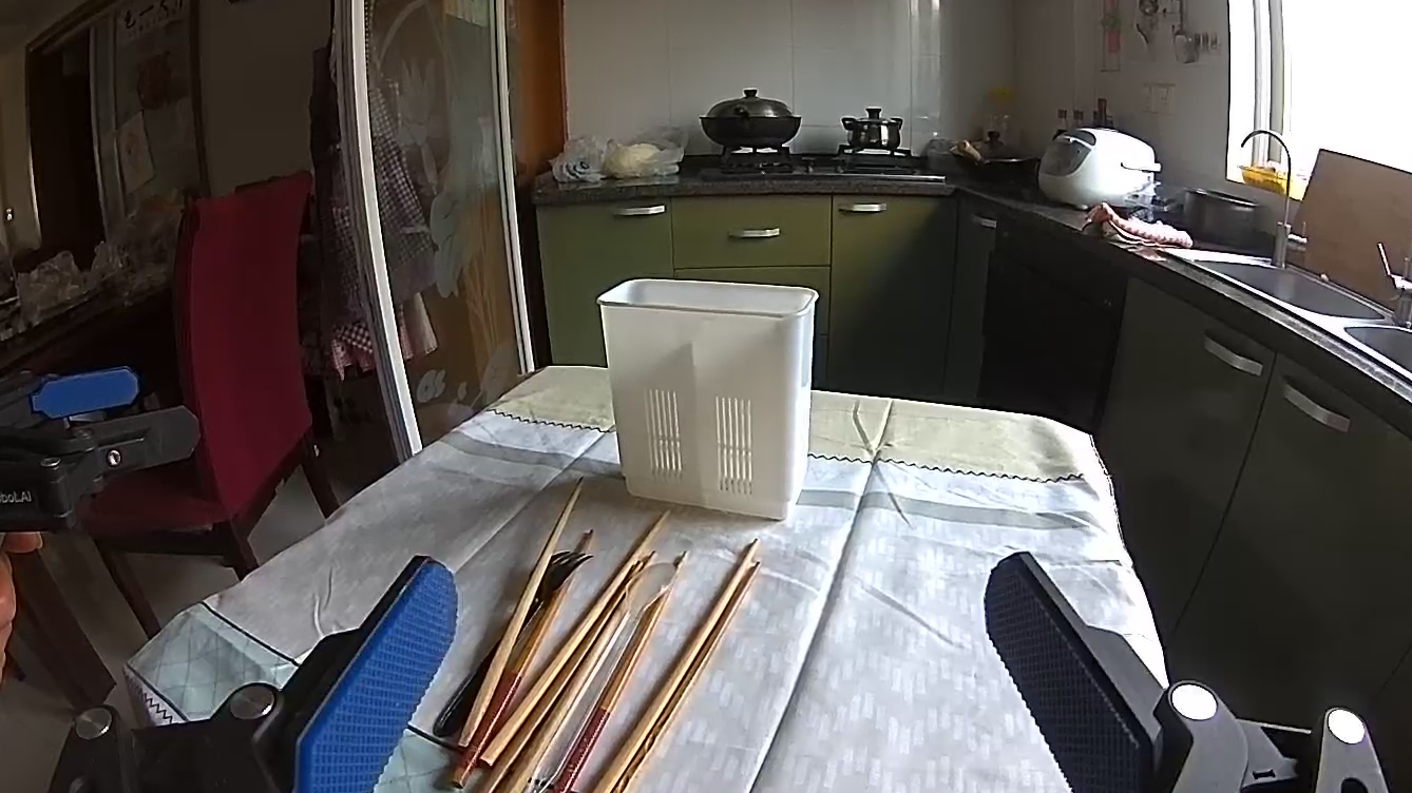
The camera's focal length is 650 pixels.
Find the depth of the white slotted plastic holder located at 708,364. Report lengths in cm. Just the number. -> 42.7
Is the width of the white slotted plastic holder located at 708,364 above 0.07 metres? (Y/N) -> Y.
